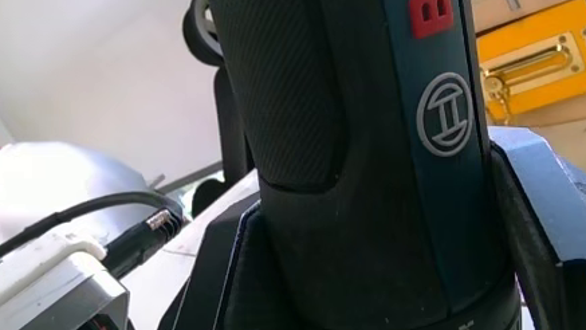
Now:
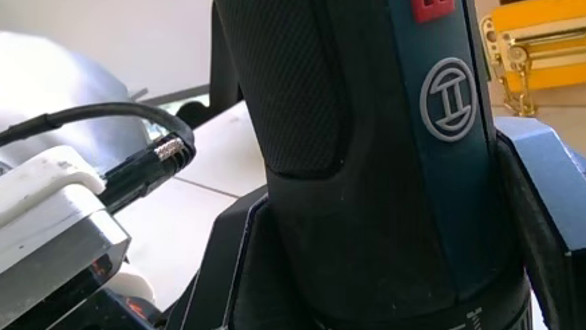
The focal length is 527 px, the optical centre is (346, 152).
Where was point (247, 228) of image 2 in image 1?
on the gripper
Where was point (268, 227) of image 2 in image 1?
on the gripper
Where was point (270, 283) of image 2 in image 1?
on the gripper
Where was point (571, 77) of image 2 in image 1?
[548, 95]
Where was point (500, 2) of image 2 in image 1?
hidden
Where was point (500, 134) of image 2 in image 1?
on the gripper
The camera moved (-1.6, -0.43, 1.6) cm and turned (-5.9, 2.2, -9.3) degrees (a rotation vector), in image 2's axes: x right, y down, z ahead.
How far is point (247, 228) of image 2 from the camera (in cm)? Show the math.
Match in image 1: it moves with the camera, so can't triangulate
Depth by eye ≈ 7.6 cm
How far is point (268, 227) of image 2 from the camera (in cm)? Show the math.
Match in image 1: it moves with the camera, so can't triangulate
Depth by eye ≈ 7.9 cm
